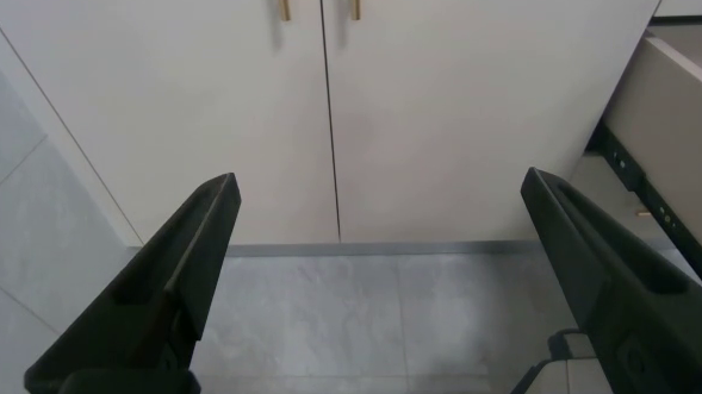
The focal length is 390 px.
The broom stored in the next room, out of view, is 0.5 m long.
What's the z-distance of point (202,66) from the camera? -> I'd estimate 50.8 cm.
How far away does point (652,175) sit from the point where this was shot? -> Around 49.8 cm.
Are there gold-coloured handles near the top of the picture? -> Yes, two gold-coloured handles show at the top edge.
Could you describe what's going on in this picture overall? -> A dark two-fingered gripper reaches in from the bottom of the view, its jaws wide apart and holding nothing. Ahead of it is a pale cabinet with two flat doors above a grey tiled floor. On the right, a drawer is pulled out on a dark metal slide.
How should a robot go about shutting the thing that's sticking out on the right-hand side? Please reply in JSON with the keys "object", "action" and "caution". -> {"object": "open drawer", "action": "push the front gently and evenly back along its slide", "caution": "keep the gripper fingers clear of the metal slide"}
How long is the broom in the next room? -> 0.5 m
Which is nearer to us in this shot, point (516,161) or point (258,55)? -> Point (258,55) sits closer.
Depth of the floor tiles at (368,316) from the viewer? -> Somewhere near 79.6 cm.
